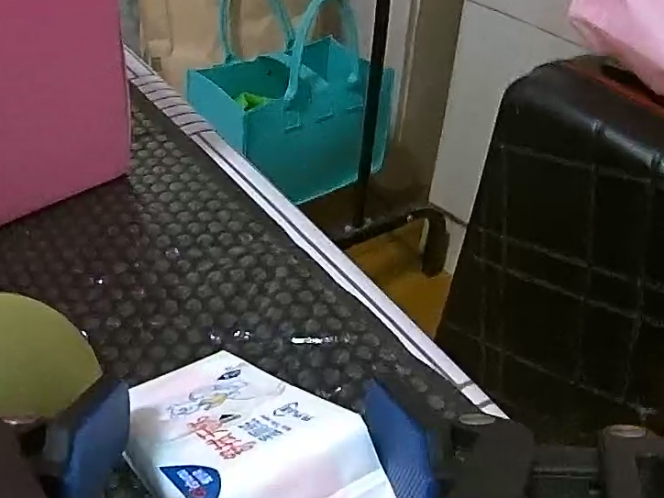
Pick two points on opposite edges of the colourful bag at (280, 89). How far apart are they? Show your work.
True span ~ 27.6 cm
Edge pixels: (189, 73), (363, 104)
Span in pixels = sqrt((363 - 189)**2 + (104 - 73)**2) = 177 px
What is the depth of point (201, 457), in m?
0.13
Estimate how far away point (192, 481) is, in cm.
13.0
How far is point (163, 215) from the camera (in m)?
0.28
